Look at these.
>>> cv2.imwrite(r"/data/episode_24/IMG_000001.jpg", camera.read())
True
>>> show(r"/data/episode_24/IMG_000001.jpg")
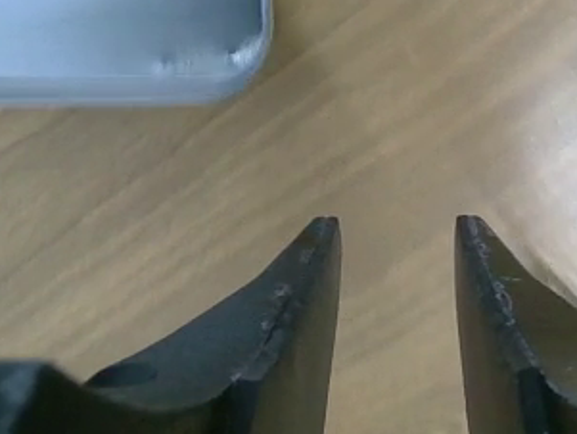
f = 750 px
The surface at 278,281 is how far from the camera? 11.0 cm
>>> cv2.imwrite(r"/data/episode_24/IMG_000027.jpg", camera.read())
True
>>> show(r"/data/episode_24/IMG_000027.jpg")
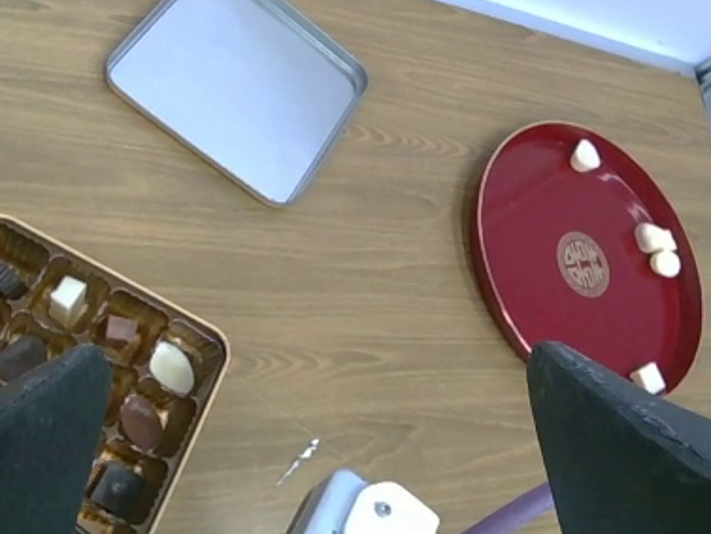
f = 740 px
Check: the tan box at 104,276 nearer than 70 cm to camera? yes
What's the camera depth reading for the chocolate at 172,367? 49.3 cm
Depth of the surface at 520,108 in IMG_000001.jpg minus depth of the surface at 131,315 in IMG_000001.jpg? -5.4 cm
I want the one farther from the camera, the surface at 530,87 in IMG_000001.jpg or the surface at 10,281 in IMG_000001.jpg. the surface at 10,281 in IMG_000001.jpg
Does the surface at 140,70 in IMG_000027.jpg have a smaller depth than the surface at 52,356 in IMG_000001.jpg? no
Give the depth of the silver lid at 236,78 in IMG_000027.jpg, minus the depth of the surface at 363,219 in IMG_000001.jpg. 41.0 cm
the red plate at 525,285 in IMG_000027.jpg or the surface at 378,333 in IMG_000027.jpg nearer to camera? the surface at 378,333 in IMG_000027.jpg
